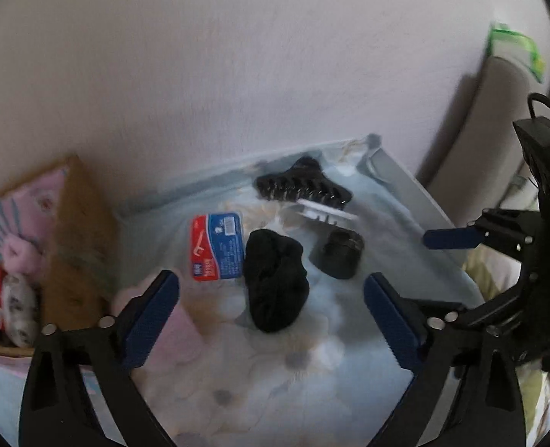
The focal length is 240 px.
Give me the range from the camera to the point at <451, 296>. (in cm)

18 cm

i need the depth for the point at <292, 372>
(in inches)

6 in

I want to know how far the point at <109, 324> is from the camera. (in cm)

6 cm

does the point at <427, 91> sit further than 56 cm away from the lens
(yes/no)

no

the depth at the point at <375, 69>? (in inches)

9 in

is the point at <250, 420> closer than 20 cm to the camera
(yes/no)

yes

